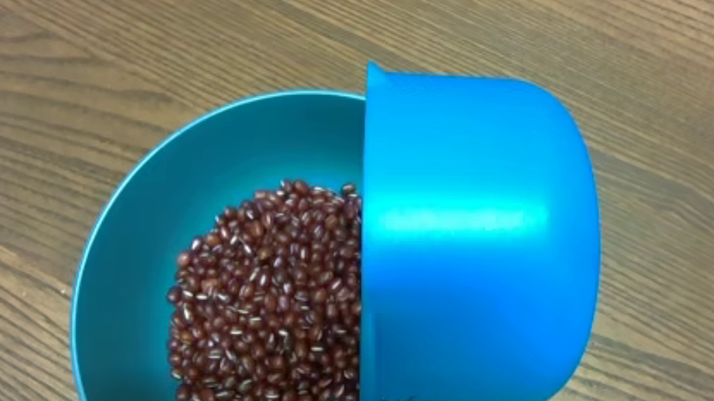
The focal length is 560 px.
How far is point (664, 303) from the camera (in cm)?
31.8
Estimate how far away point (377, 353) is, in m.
0.104
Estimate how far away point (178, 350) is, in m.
0.238
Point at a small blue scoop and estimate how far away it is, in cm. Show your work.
Location: (479, 185)
Edges: (364, 240), (599, 244)
Apparent span = sqrt((599 - 364)^2 + (244 - 240)^2) = 235 px
Real span ≈ 4.5 cm
Distance from the camera = focal length * real span / apparent span = 560 * 4.5 / 235 = 10.7 cm
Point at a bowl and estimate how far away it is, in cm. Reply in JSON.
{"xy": [279, 135], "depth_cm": 23.2}
